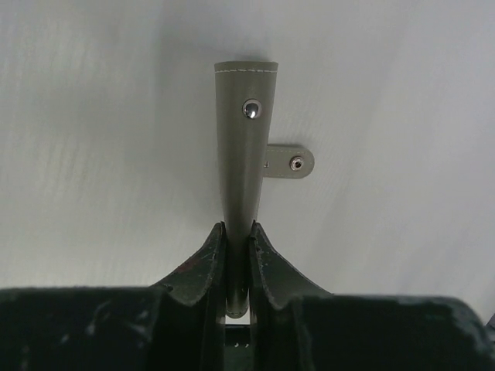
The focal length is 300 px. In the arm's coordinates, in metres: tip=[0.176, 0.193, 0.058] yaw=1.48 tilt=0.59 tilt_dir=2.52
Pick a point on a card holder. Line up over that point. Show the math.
Card holder: pixel (242, 155)
Going straight down, the gripper lands at: (216, 193)
Offset right in the picture ≈ -0.006 m, ignoring height (the point only appears right of the landing spot because of the viewpoint)
Offset up in the picture ≈ 0.043 m
Picture right, in the arm's axes = (cos(yaw), sin(yaw)) = (cos(1.48), sin(1.48)) = (0.091, 0.996)
Picture up, in the arm's axes = (-sin(yaw), cos(yaw)) = (-0.996, 0.091)
Move = offset right * picture right + offset up * picture up = -0.006 * (0.091, 0.996) + 0.043 * (-0.996, 0.091) = (-0.043, -0.002) m
Target = tip + move = (0.176, 0.193) + (-0.043, -0.002) = (0.133, 0.191) m
Length of the move = sqrt((-0.043)^2 + (-0.002)^2) = 0.043 m
Lined up to begin with (within 0.02 m)? 0.043 >= 0.02, so no
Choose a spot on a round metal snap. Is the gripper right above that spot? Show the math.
Round metal snap: pixel (252, 109)
Going straight down, the gripper lands at: (216, 193)
Offset right in the picture ≈ -0.002 m
Offset up in the picture ≈ 0.060 m
Picture right, in the arm's axes = (cos(yaw), sin(yaw)) = (cos(1.48), sin(1.48)) = (0.091, 0.996)
Picture up, in the arm's axes = (-sin(yaw), cos(yaw)) = (-0.996, 0.091)
Move = offset right * picture right + offset up * picture up = -0.002 * (0.091, 0.996) + 0.060 * (-0.996, 0.091) = (-0.060, 0.003) m
Target = tip + move = (0.176, 0.193) + (-0.060, 0.003) = (0.116, 0.196) m
Length of the move = sqrt((-0.060)^2 + 0.003^2) = 0.060 m
Lined up (within 0.02 m)? 0.060 >= 0.02, so no
